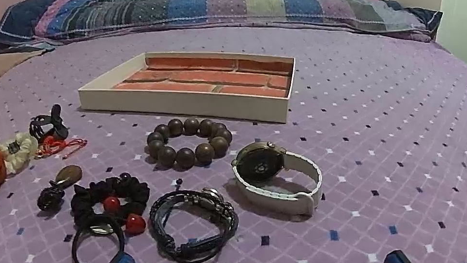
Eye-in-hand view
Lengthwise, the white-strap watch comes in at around 0.08 metres.
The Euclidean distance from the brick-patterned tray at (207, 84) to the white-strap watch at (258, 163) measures 0.30 metres.
